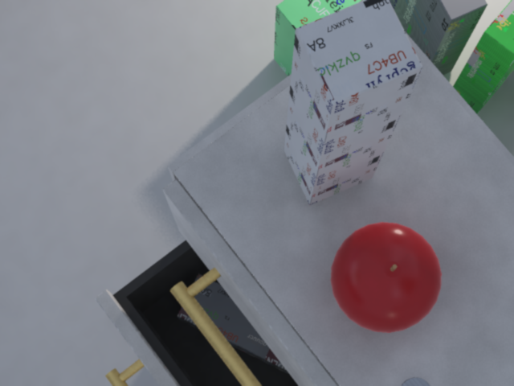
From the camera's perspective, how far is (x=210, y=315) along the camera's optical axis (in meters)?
0.89

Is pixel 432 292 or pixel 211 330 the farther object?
pixel 211 330

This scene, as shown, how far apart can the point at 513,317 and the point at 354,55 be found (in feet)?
0.84

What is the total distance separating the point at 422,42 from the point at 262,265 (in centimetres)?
52.4

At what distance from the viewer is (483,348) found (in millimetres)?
624

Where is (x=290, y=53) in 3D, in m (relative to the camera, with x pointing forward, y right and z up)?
(1.086, 0.037, 0.153)

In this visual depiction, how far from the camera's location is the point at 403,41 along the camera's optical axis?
0.45m

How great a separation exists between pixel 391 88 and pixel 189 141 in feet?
2.28

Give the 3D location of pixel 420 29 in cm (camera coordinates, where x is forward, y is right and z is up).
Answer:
(107.1, 17.7, 17.7)

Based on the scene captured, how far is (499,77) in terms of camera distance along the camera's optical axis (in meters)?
1.02

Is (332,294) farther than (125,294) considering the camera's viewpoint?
No

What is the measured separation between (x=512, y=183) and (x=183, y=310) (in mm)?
358

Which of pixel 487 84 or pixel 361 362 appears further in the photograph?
pixel 487 84

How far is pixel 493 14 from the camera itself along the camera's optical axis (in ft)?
3.86

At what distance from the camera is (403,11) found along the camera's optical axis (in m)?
1.10

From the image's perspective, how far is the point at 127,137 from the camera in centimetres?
114.3

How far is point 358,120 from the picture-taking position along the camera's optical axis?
0.49 meters
